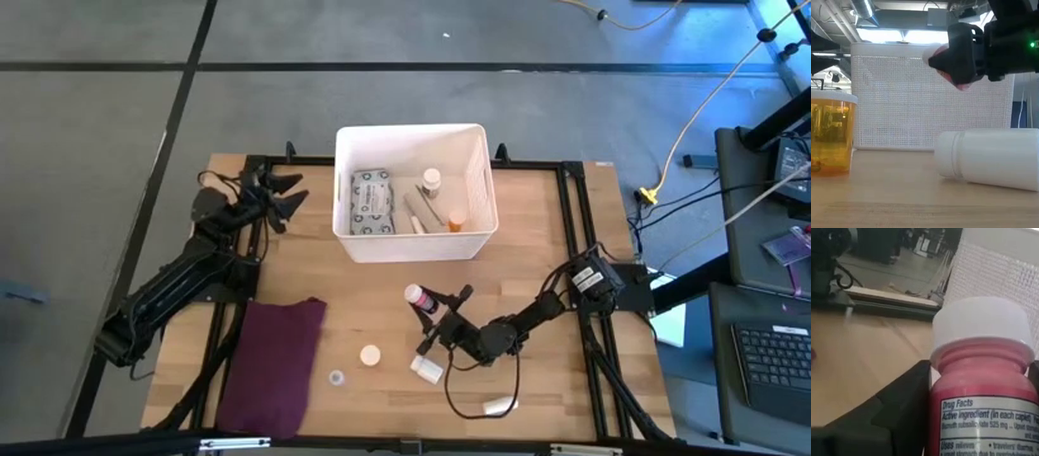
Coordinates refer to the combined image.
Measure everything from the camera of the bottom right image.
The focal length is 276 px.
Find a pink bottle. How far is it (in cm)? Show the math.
Location: (985, 397)
Opposite edges: (930, 388), (1035, 388)
Size in pixels = 1035 - 930 = 105 px
True size: about 3.3 cm
Depth = focal length * true size / size in pixels = 276 * 3.3 / 105 = 8.7 cm
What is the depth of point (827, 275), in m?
0.479
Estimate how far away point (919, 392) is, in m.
0.081
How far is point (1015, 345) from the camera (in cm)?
9.4
